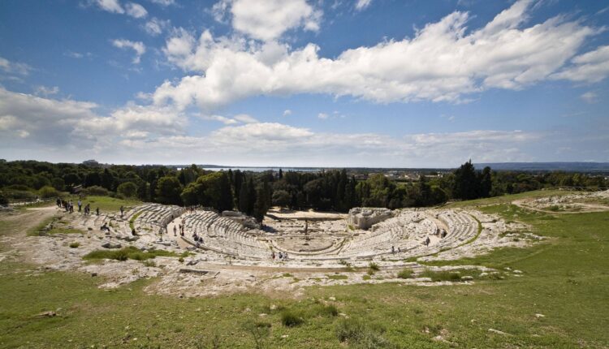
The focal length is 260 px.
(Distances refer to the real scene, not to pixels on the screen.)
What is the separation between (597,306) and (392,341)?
909 centimetres

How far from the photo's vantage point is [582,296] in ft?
36.8

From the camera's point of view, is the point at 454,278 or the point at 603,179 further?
the point at 603,179

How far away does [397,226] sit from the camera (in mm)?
41906

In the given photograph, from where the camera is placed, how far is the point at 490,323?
9070 millimetres

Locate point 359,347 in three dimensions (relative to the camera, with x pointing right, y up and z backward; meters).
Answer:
(1.54, -4.87, -7.39)

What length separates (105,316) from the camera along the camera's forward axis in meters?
9.45

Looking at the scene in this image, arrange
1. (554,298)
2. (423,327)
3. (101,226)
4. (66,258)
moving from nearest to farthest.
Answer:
1. (423,327)
2. (554,298)
3. (66,258)
4. (101,226)

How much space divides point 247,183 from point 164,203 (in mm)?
18262

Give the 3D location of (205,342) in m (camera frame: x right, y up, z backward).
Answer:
(-2.97, -5.01, -7.86)

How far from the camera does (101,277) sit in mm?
13844

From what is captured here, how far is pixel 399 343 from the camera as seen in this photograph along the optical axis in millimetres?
7711

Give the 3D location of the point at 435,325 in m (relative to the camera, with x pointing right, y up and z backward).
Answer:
(4.44, -5.13, -8.91)

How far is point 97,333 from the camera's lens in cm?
823

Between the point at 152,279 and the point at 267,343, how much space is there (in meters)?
9.70

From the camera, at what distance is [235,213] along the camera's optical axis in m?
49.9

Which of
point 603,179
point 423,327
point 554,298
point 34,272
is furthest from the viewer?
point 603,179

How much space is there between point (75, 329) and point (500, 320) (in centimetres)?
1426

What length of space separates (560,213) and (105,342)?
40.3 metres

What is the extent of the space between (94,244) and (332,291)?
1807cm

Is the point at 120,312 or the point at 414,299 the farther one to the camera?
the point at 414,299

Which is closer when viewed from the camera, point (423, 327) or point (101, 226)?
point (423, 327)

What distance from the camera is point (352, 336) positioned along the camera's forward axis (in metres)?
8.10
